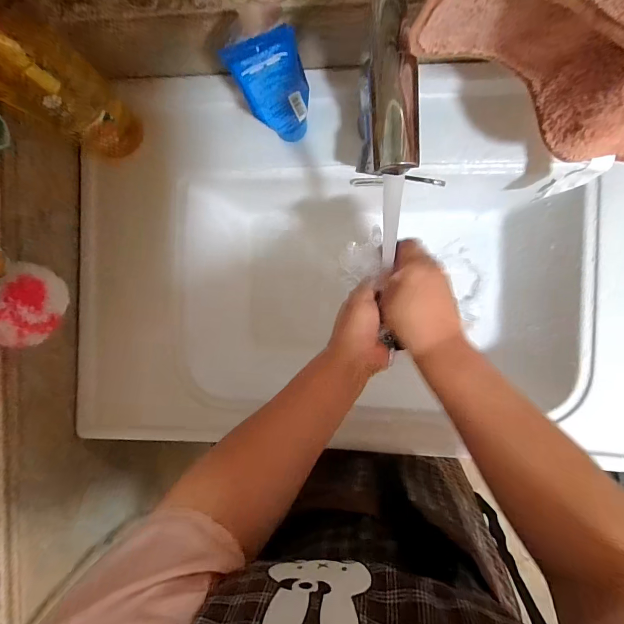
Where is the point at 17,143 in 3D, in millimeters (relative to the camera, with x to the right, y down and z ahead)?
(-326, -186, 401)

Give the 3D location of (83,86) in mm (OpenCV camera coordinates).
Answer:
(-244, -240, 387)

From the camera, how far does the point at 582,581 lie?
0.784ft

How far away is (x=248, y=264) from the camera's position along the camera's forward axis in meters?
0.603

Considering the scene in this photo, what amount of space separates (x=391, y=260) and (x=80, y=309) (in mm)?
422

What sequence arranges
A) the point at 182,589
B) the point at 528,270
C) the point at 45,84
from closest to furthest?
the point at 182,589 < the point at 45,84 < the point at 528,270

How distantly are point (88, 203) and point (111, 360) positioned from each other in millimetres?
218

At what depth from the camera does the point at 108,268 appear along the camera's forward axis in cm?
50.9

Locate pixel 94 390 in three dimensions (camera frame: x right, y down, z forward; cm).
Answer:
(-29.7, 10.8, 49.7)

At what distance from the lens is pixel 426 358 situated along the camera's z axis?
1.115ft

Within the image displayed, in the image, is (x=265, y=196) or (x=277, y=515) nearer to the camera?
(x=277, y=515)

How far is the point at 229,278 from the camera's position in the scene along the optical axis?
0.597 m

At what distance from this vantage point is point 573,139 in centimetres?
32.2

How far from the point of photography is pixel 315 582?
0.714 ft

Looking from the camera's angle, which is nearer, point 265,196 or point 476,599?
point 476,599

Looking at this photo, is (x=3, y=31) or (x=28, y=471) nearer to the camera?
(x=3, y=31)

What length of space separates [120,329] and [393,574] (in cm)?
45.9

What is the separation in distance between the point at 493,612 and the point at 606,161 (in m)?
0.405

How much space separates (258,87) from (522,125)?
297 millimetres

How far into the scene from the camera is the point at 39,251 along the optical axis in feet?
1.436

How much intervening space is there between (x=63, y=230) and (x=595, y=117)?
0.578m

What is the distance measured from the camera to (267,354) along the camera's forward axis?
62.7 cm

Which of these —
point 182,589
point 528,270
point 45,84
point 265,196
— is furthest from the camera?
point 265,196
